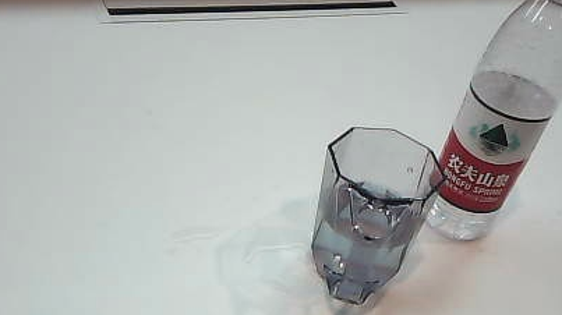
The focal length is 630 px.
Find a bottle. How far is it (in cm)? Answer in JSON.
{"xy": [518, 84], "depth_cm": 44.0}
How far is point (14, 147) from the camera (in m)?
0.521
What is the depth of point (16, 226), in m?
0.462
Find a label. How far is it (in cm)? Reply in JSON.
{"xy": [487, 149], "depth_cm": 47.5}
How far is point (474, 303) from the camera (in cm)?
49.5
